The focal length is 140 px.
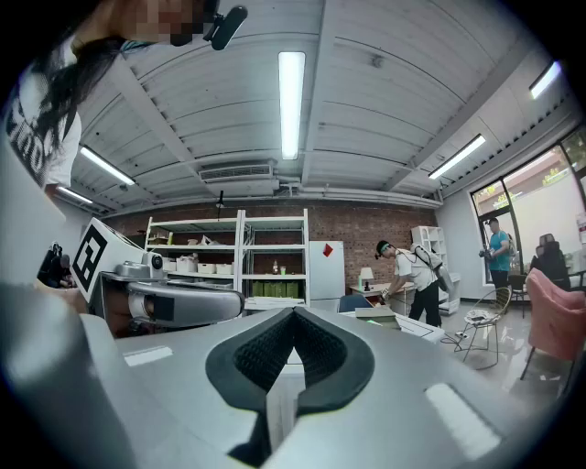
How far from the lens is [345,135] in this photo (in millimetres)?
1660

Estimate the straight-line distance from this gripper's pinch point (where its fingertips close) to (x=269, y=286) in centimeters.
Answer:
214.4

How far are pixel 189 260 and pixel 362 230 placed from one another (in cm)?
331.3

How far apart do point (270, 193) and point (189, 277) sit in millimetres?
2186

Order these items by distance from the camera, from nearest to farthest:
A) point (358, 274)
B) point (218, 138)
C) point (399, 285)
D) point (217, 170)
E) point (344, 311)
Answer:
point (344, 311) → point (399, 285) → point (218, 138) → point (217, 170) → point (358, 274)

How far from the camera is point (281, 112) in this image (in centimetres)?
104.7

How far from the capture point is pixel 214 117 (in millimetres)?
1284

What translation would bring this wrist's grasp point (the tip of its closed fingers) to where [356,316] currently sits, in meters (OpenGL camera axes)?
(0.404, -0.431, -0.631)

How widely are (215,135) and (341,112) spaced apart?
1.725 meters

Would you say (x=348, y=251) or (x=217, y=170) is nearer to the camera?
(x=217, y=170)

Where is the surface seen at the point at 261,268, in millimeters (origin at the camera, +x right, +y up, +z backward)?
(-565, -579, -2499)

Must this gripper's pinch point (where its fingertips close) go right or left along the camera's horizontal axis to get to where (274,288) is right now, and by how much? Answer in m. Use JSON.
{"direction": "left", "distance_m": 0.271}

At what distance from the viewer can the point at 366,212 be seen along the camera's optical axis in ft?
9.392

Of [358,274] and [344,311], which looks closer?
[344,311]

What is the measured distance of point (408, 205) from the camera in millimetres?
2927

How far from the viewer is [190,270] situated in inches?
75.35

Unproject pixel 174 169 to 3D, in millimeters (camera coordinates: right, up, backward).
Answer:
(-2269, 1311, -2038)

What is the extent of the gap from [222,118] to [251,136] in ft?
1.566

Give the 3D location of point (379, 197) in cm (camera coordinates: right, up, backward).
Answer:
(189.0, 87.0, -263.6)

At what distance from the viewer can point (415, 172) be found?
2.211m

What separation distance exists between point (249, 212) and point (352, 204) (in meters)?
2.219

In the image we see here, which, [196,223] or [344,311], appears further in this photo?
[196,223]

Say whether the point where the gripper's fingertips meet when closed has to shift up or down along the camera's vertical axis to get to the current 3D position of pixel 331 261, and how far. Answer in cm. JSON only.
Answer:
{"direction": "down", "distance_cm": 30.0}

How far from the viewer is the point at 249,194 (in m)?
2.681

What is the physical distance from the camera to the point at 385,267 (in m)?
2.620

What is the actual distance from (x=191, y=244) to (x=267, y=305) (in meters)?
1.557

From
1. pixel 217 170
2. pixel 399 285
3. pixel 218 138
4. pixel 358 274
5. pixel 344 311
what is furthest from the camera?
pixel 358 274
